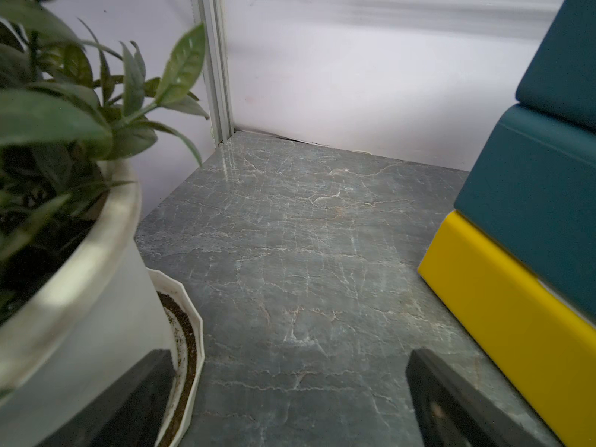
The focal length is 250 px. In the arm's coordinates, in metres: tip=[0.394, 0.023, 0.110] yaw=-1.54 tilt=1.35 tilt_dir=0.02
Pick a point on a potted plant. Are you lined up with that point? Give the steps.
Potted plant: at (32, 131)
Going straight down, the gripper lands at: (281, 433)
Offset right in the image ≈ -0.046 m
Offset up in the image ≈ 0.001 m
Image right, in the arm's axes = (cos(yaw), sin(yaw)) = (cos(-1.54), sin(-1.54)) = (0.031, -1.000)
Image up, in the arm's axes = (-sin(yaw), cos(yaw)) = (1.000, 0.031)
Move = offset right × image right + offset up × image up = -0.046 × (0.031, -1.000) + 0.001 × (1.000, 0.031) = (0.000, 0.046) m
New position = tip + move = (0.394, 0.023) + (0.000, 0.046) = (0.394, 0.069) m
Distance to move = √(0.000² + 0.046²) = 0.046 m
Lined up (within 0.02 m)? 0.046 ≥ 0.02, so no
